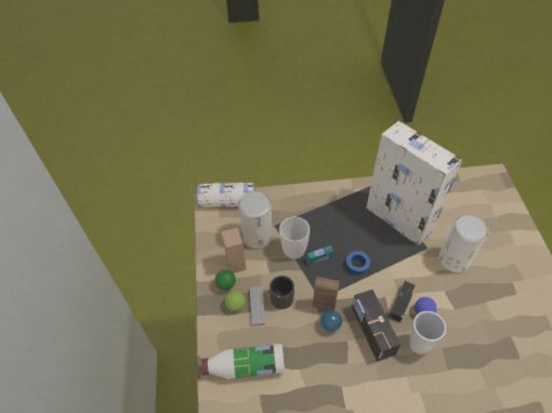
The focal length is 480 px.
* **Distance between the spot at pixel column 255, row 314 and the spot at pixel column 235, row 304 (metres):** 0.047
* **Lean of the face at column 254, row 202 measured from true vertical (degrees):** 90
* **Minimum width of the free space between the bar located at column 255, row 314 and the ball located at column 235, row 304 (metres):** 0.012
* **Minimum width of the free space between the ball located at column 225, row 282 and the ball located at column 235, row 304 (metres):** 0.011
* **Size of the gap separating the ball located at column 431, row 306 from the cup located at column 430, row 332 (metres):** 0.025
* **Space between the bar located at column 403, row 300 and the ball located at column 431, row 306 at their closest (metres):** 0.011
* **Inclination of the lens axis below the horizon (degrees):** 52
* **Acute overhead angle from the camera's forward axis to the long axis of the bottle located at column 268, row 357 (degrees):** 86
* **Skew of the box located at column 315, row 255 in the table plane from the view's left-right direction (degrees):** 21
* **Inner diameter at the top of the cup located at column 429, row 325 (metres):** 0.052
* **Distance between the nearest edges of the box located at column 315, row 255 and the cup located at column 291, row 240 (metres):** 0.011
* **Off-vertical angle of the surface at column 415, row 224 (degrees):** 0
